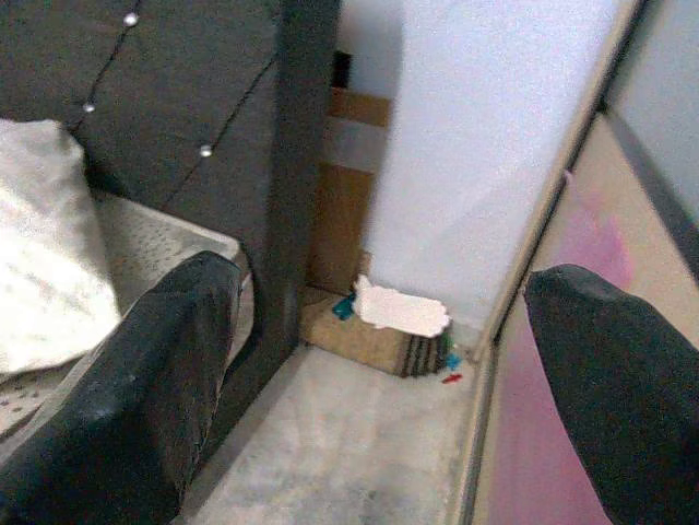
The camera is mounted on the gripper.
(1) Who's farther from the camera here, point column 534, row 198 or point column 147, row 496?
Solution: point column 534, row 198
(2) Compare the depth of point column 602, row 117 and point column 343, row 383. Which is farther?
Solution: point column 343, row 383
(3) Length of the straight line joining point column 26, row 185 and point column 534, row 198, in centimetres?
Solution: 93.5
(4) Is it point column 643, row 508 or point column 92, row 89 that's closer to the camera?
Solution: point column 643, row 508
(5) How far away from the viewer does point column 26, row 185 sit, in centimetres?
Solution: 58.8
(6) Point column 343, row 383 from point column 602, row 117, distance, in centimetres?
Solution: 77.9
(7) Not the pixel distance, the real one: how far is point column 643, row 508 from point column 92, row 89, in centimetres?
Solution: 94.6
